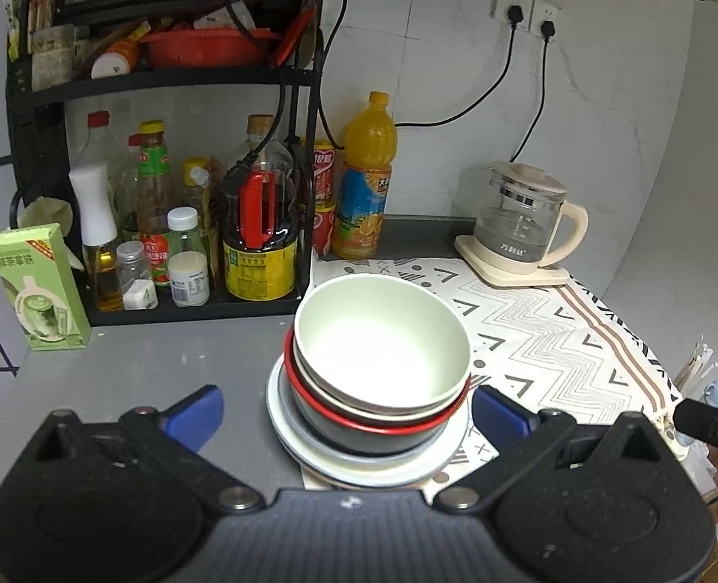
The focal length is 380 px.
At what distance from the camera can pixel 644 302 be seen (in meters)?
1.042

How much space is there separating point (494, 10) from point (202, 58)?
0.537 m

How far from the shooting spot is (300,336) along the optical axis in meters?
0.310

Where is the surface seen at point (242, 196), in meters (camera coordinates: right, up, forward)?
(-0.139, 0.115, 0.426)

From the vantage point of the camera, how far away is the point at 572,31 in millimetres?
576

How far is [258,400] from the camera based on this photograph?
39.9 cm

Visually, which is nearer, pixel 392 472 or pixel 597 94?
pixel 392 472

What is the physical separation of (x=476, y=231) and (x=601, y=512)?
2.286ft

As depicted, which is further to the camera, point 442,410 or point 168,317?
point 168,317

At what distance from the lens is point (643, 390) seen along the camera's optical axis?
1.592ft

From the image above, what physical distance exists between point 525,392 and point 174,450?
19.10 inches

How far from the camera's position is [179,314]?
474mm

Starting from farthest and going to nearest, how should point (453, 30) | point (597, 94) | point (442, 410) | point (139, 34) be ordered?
1. point (597, 94)
2. point (453, 30)
3. point (139, 34)
4. point (442, 410)

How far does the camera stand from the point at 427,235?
76.0cm

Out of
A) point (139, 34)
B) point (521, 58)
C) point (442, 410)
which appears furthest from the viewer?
point (521, 58)

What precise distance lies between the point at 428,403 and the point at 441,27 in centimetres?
61.7

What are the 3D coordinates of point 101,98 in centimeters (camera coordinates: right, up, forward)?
(-40.2, 30.7, 43.1)

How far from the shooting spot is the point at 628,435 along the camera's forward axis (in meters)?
0.074

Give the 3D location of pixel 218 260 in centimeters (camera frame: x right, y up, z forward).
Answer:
(-19.8, 4.4, 50.4)

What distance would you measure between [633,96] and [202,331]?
1153 mm

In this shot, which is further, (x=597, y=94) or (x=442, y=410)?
(x=597, y=94)

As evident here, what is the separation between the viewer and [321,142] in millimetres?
561

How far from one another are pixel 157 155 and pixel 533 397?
0.586 m
